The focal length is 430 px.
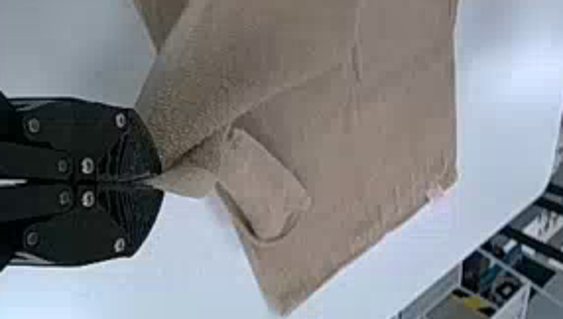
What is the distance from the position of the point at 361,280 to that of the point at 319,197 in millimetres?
183

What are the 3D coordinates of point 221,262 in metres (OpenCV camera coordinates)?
(-0.059, 0.104, 0.429)

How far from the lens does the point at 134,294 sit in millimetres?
386

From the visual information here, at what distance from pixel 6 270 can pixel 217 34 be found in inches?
9.25

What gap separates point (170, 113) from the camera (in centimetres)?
33.0

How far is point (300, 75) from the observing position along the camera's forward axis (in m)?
0.393

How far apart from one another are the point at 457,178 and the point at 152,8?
19.80 inches

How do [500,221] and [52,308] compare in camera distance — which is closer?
[52,308]

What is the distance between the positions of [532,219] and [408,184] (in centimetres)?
304.7

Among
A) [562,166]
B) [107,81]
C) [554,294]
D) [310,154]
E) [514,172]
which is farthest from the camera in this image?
[562,166]

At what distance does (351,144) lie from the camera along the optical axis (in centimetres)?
46.7

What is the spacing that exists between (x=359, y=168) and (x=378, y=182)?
4.6 cm

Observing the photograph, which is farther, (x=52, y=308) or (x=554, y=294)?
(x=554, y=294)

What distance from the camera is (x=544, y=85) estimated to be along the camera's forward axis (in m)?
0.703

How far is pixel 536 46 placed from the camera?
65.0 cm

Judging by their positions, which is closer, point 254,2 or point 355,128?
point 254,2

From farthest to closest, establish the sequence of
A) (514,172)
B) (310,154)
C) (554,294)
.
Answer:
1. (554,294)
2. (514,172)
3. (310,154)

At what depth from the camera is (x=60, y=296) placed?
0.349m

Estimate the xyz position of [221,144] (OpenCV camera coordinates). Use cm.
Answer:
(-5.0, -1.2, 36.4)

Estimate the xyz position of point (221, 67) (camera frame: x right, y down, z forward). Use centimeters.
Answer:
(-4.7, -7.3, 34.9)

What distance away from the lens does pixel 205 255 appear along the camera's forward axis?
1.362 feet

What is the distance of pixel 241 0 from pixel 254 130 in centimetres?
11.1

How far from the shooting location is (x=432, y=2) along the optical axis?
0.471 m
